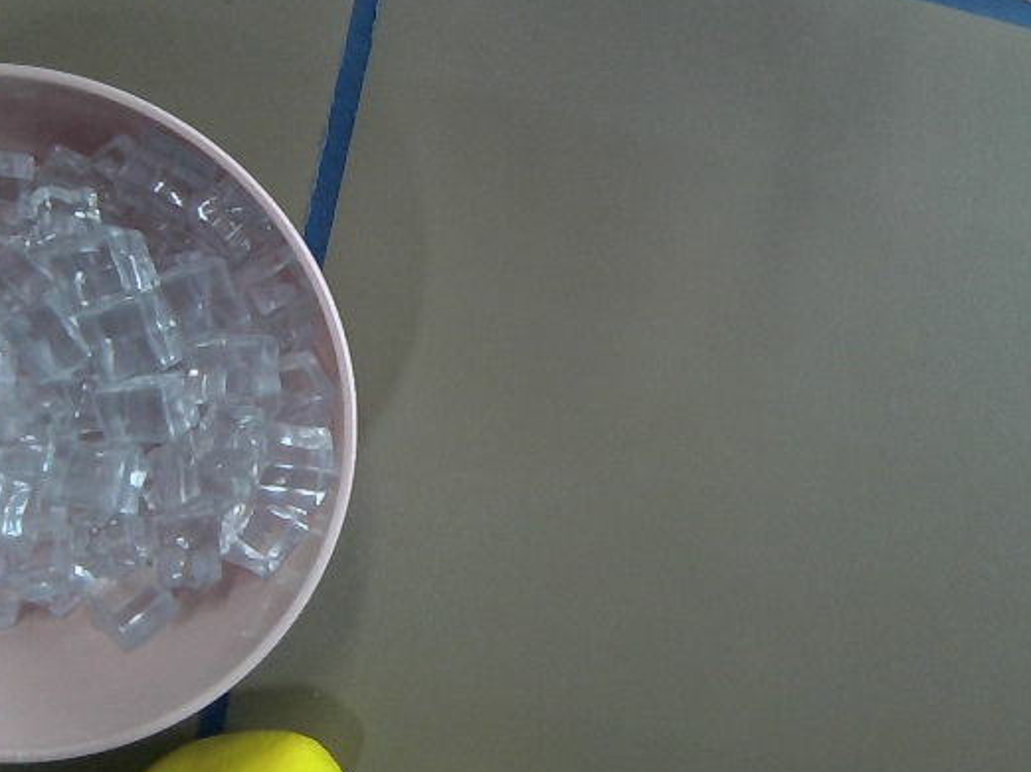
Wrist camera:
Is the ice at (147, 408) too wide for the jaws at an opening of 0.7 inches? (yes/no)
Yes
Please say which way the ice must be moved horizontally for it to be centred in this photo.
Right
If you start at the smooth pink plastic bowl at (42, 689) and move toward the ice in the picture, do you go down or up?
Up
